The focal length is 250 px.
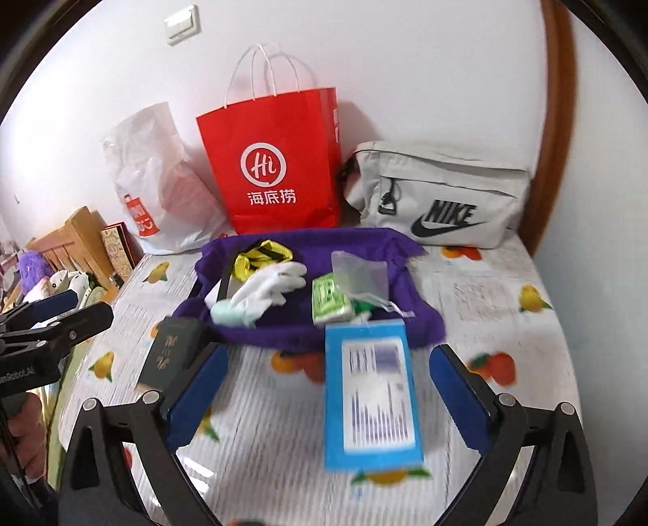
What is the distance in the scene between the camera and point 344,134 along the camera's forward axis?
0.447 metres

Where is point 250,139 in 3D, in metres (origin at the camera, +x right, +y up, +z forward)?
(-0.131, 0.225, 0.354)

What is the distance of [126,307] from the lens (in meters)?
0.393

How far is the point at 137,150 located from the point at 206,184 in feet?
0.724

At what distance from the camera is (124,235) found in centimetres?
67.2

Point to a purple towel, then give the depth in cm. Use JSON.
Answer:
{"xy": [308, 328], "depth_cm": 29.9}

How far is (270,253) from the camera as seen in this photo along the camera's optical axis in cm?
40.6

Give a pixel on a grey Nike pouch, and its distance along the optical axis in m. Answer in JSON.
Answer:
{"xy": [438, 198], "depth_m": 0.369}

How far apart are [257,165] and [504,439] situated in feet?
1.475

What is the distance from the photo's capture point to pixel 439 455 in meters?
0.199

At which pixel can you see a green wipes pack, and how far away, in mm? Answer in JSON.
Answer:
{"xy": [328, 304], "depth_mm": 322}

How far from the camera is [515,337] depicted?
0.281m

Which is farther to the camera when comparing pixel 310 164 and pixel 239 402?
pixel 310 164

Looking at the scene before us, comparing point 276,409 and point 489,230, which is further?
point 489,230

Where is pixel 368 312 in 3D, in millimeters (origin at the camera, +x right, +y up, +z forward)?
(51, -49, 319)

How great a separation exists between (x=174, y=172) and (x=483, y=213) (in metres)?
0.568

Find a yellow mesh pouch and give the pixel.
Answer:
(263, 253)

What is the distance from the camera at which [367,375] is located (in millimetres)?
224

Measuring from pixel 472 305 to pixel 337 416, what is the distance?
0.262 metres

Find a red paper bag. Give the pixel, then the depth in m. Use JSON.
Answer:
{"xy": [276, 170], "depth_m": 0.391}

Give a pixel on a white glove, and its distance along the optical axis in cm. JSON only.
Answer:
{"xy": [271, 287], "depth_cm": 31.7}

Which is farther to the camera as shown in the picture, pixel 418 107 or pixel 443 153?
pixel 418 107

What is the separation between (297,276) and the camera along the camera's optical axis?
1.162ft
